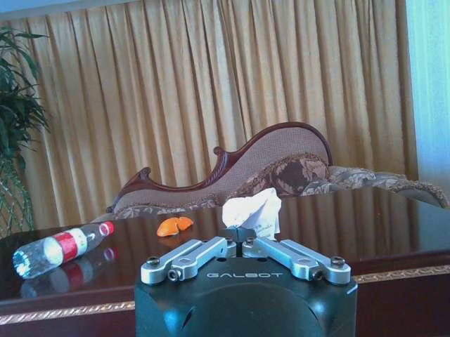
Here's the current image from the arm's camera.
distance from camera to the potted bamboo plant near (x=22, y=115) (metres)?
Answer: 2.003 metres
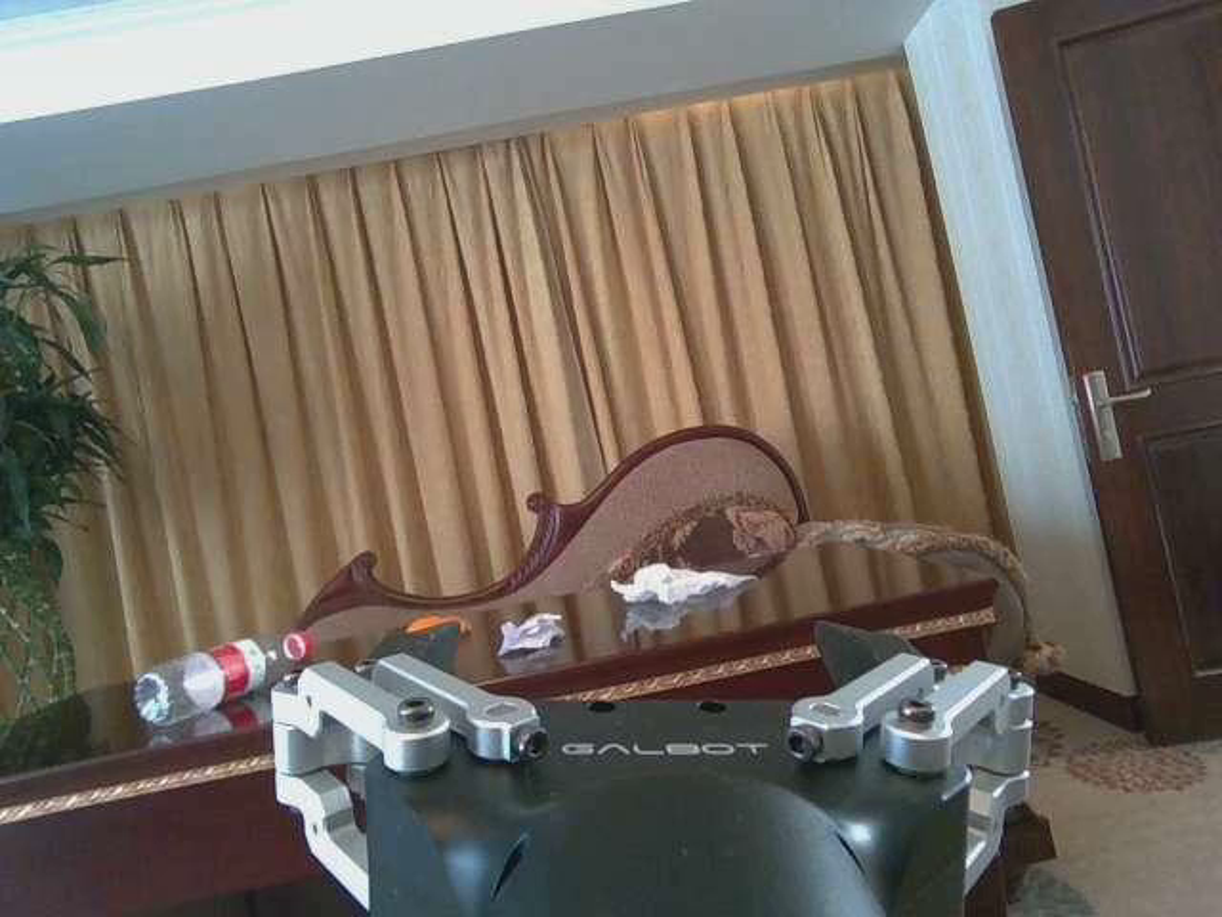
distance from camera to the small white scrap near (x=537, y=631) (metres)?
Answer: 0.797 metres
